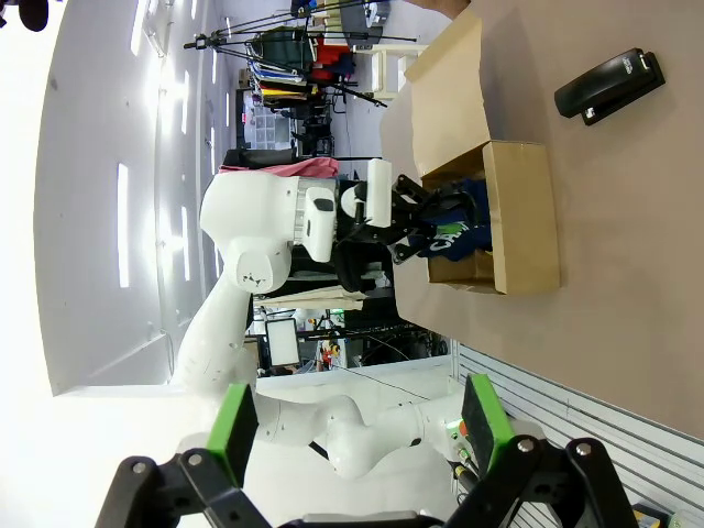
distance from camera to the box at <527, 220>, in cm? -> 44.1
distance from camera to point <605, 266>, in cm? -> 37.0
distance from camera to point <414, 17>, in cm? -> 277.0
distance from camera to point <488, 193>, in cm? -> 44.9
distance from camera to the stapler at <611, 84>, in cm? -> 27.9
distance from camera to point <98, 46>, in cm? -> 240.3
